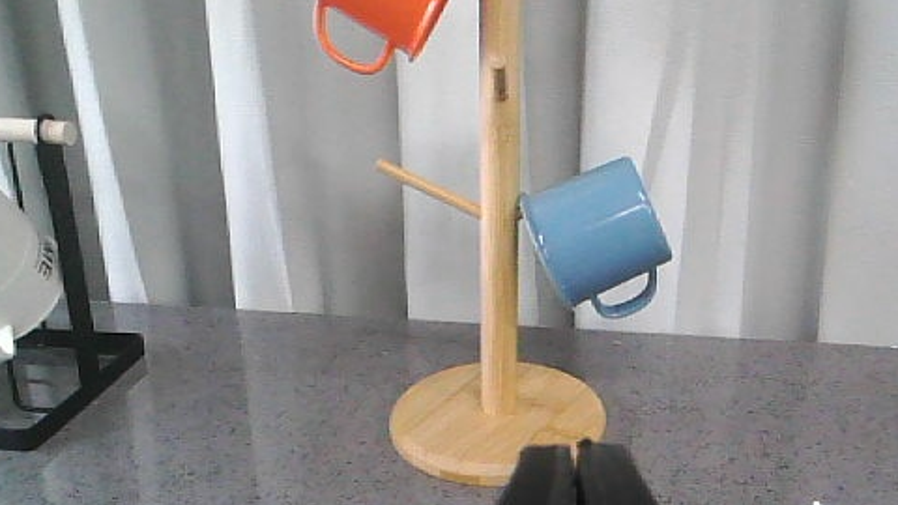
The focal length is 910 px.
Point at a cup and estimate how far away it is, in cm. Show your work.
Pixel: (595, 230)
Opposite edges: (544, 268), (657, 221)
Apparent size = sqrt((657 - 544)^2 + (268 - 221)^2) = 122 px
Actual size ≈ 6.6 cm
Distance from the camera = focal length * actual size / apparent size = 910 * 6.6 / 122 = 49.2 cm
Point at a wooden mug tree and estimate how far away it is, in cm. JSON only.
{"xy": [461, 423], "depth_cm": 54.6}
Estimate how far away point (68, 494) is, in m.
0.492
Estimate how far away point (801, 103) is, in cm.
63.4
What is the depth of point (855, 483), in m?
0.521
